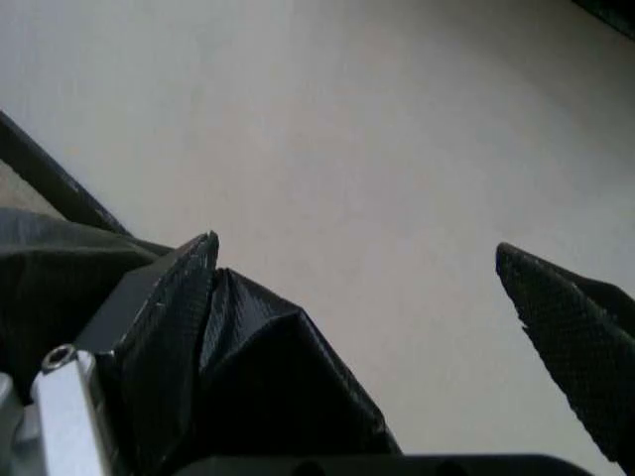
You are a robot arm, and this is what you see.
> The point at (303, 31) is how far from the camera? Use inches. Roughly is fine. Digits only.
10
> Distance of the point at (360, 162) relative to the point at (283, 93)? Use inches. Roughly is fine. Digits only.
3
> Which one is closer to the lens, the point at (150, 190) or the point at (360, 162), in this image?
point at (360, 162)
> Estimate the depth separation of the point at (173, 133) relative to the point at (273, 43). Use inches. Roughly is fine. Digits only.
3
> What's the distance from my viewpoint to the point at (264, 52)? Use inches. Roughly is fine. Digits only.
11
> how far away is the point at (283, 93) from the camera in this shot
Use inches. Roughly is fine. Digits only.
11
